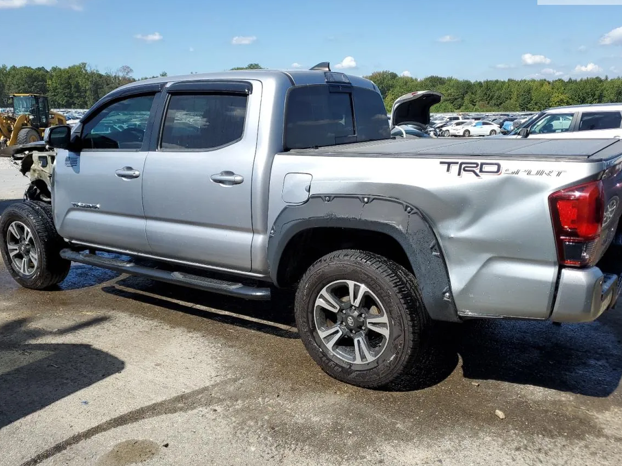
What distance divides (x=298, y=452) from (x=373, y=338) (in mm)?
895

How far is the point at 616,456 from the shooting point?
2.80 meters

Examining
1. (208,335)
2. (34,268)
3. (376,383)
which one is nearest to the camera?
(376,383)

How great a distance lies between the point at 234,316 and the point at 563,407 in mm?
2614

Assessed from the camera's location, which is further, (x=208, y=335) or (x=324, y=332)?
(x=208, y=335)

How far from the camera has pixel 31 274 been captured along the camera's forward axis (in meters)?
5.47

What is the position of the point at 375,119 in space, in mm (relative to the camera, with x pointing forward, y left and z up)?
(4932, -553, 971)

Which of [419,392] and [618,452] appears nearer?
[618,452]

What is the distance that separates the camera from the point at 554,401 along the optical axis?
3.36 meters

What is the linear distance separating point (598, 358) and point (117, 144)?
13.1ft

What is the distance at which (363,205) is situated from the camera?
327 centimetres

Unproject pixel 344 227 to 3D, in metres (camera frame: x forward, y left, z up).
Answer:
(3.37, -0.20, 0.03)

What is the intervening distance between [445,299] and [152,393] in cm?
184

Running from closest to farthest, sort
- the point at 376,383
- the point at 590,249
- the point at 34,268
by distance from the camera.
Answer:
the point at 590,249, the point at 376,383, the point at 34,268

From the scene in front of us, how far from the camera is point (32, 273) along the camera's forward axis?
547cm

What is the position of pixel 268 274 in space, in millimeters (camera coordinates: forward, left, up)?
(3843, 281, -279)

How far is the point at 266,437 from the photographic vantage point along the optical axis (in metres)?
3.02

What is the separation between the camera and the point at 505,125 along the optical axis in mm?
40439

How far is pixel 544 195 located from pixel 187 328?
2.93 metres

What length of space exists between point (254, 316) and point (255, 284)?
2.68 feet

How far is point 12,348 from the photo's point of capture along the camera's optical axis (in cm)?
420

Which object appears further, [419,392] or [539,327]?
[539,327]

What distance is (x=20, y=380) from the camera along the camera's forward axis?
3.70 meters
